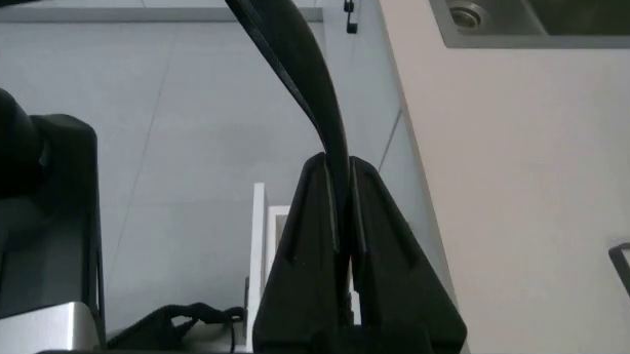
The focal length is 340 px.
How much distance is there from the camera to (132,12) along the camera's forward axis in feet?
5.502

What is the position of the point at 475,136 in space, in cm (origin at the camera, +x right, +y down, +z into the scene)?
(17.8, -4.5, 37.1)

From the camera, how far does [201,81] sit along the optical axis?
5.137 ft

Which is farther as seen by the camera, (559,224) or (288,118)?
(288,118)

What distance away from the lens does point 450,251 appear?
296 millimetres

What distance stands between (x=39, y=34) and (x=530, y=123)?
2346 mm

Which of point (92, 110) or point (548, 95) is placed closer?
point (548, 95)

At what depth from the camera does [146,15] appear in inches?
66.82

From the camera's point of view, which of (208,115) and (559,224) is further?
(208,115)

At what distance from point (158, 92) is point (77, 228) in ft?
4.571

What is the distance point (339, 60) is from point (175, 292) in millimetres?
901

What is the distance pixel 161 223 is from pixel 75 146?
0.933 m

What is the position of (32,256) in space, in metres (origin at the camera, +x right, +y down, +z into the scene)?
(-0.255, 0.071, 0.299)

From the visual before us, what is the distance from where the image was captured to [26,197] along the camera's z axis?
0.322 metres

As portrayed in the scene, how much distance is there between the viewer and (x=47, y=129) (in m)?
0.357

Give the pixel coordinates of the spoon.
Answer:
(293, 68)

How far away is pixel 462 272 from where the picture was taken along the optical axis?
0.288 metres

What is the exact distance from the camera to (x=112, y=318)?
41.34 inches
